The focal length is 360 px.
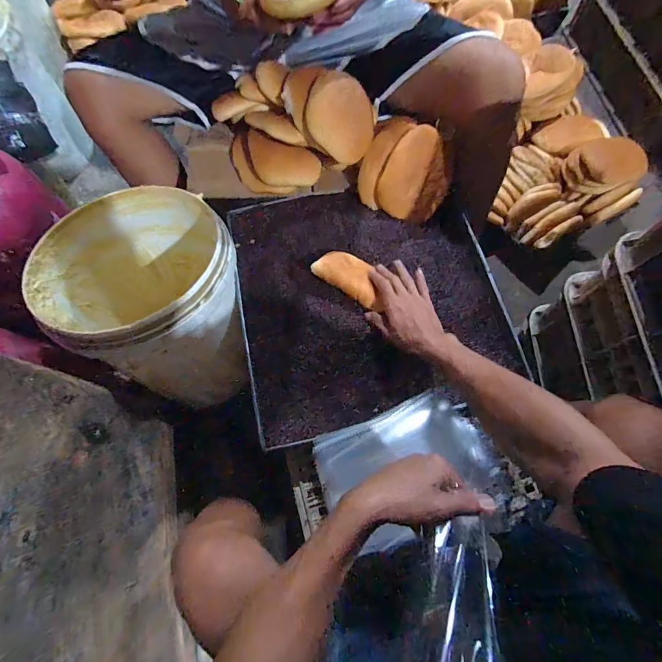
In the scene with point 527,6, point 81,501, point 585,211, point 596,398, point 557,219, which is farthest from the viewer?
point 527,6

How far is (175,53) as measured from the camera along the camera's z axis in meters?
0.654

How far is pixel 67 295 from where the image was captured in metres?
0.632

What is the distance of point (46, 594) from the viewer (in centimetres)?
38.0

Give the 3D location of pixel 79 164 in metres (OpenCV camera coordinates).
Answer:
(-0.711, -0.473, 1.026)

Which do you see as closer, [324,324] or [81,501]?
[81,501]

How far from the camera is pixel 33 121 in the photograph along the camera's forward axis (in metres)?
0.727

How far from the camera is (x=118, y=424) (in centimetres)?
53.4

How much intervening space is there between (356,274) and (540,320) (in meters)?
0.430

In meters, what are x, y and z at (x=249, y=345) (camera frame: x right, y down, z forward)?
(-0.138, 0.025, 0.617)

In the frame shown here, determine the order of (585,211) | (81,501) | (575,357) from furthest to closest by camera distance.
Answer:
(585,211), (575,357), (81,501)

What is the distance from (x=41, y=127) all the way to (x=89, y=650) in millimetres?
909

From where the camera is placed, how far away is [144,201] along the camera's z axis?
2.141 feet

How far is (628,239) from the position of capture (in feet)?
1.704

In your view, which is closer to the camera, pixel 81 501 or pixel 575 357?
pixel 81 501

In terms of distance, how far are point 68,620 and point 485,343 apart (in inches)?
26.45

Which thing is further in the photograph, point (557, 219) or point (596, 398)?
point (557, 219)

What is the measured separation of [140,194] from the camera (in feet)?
2.102

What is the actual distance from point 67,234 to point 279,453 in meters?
0.528

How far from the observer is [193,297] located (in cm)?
53.4

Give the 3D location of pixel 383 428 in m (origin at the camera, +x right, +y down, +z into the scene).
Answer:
(0.082, 0.152, 0.572)

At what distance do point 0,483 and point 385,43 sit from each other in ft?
2.693

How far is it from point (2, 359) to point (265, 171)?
1.593 ft
